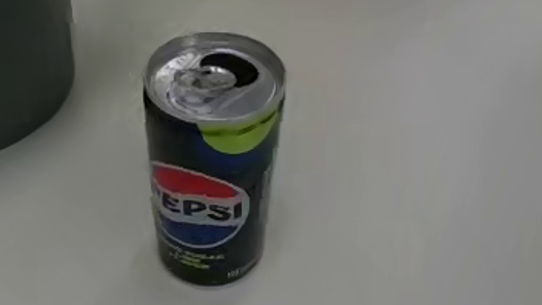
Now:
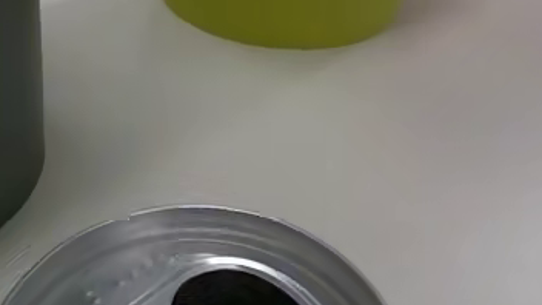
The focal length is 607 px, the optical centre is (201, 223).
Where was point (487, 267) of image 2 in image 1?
[362, 73]
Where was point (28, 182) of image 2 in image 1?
[71, 70]
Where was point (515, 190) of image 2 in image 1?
[374, 27]
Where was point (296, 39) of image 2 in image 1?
out of view
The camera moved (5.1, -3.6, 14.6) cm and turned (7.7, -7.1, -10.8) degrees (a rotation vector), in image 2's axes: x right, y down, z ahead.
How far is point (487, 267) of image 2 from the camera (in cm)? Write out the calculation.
Same point in image 1: (362, 73)
Lens distortion: small
Without the rotation = (362, 73) rotated by (-7.7, 7.1, 10.8) degrees = (460, 193)
Parallax in y = 193 - 267 = -74 px
Pixels from centre = 193 - 223 = -30 px
Depth = (focal length · move down - pixels from centre · move ahead) / parallax = (607 · (-3.6) - (-30) · 14.6) / (-74) = (-2185.2 - (-438)) / (-74) = -1747.2 / (-74) = 23.6 cm
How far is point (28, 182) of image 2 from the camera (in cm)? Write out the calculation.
Same point in image 1: (71, 70)
Lens distortion: small
Without the rotation = (71, 70) rotated by (-7.7, 7.1, 10.8) degrees = (172, 142)
Parallax in x = 172 - 28 = 144 px
Pixels from centre = 172 - 201 = -29 px
Depth = (focal length · move right - pixels from centre · move ahead) / parallax = (607 · 5.1 - (-29) · 14.6) / 144 = (3095.7 - (-423.4)) / 144 = 3519.1 / 144 = 24.4 cm
